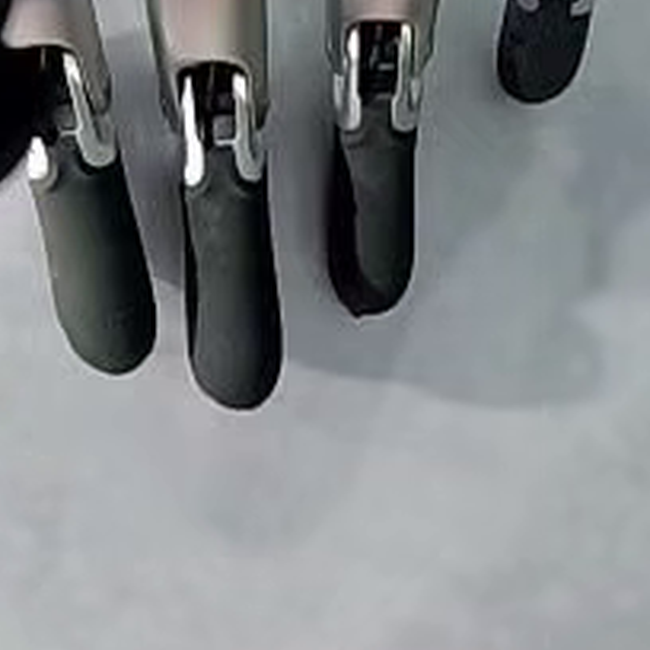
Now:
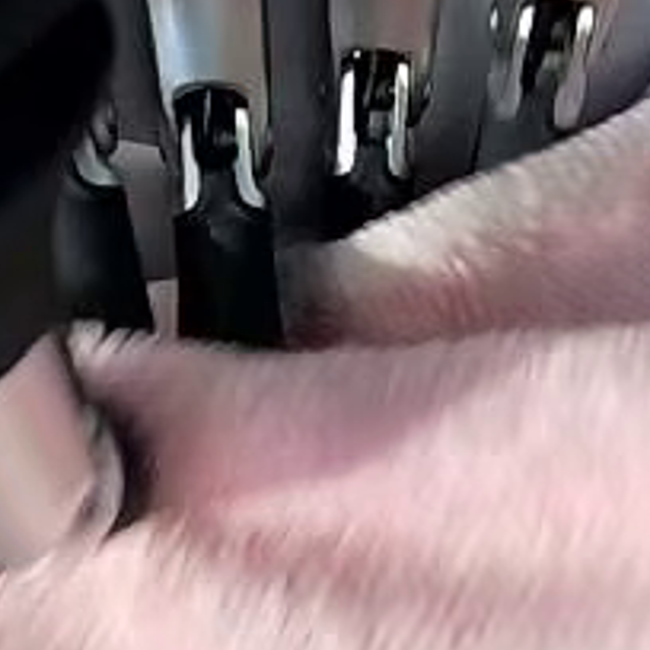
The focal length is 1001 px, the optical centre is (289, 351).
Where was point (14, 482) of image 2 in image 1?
moved
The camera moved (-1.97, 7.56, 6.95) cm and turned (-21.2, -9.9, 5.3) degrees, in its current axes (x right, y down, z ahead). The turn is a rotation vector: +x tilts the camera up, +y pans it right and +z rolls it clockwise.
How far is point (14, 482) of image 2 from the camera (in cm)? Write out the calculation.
Match in image 1: it moved, so can't triangulate
Depth by eye ~ 7.7 cm
